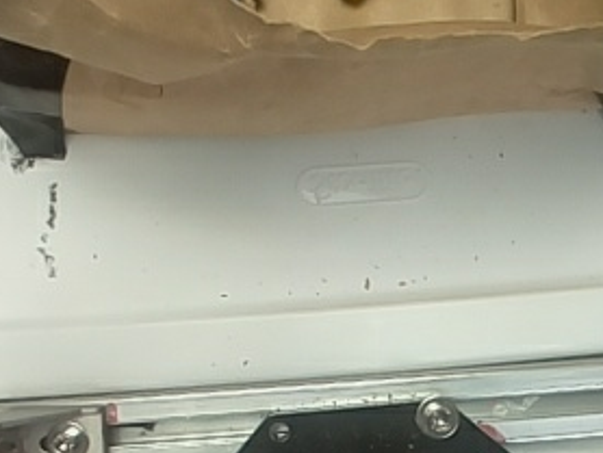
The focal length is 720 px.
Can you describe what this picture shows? A white surface with small dark specks lies between crumpled brown paper at the top and metal parts with screws at the bottom.
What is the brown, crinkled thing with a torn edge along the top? It looks like a sheet of brown paper.
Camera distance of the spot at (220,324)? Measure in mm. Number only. 295
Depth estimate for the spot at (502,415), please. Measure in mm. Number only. 291
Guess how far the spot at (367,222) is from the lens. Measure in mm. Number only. 295
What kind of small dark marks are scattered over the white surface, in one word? Specks
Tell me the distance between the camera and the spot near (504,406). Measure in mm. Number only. 291
